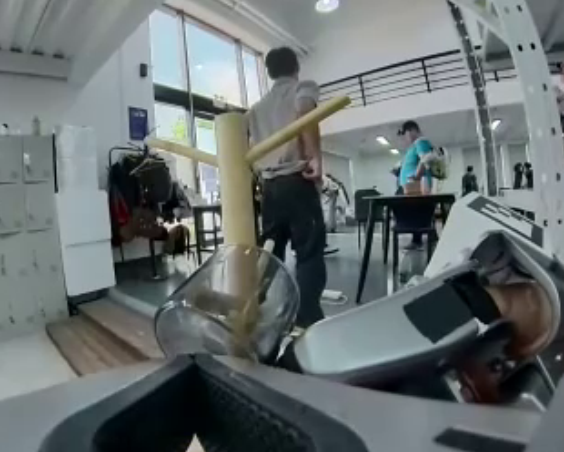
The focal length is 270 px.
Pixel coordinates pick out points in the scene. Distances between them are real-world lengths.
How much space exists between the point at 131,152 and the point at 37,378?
2.638 m

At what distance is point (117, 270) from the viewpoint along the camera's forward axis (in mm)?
2710

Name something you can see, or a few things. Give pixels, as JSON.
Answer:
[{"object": "cup", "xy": [228, 307]}]

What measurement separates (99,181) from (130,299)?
155.4cm

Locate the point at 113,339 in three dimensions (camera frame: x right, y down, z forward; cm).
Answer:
(-115.7, 85.3, 163.0)

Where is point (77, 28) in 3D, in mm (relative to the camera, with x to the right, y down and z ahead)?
(-1848, -2012, 1811)

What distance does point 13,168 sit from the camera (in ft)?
5.172

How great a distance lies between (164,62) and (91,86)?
5.306ft

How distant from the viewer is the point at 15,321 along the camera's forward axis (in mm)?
1567

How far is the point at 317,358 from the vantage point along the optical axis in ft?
0.326

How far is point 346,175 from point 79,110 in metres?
6.468

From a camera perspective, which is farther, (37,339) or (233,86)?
(233,86)

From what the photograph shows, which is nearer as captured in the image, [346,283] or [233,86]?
[346,283]

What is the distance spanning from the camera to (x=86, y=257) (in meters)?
2.162

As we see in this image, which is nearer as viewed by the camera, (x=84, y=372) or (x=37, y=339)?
(x=84, y=372)

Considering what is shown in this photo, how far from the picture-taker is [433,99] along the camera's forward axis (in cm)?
554.4

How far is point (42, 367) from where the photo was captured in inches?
51.50

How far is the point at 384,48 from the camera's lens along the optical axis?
18.162 feet
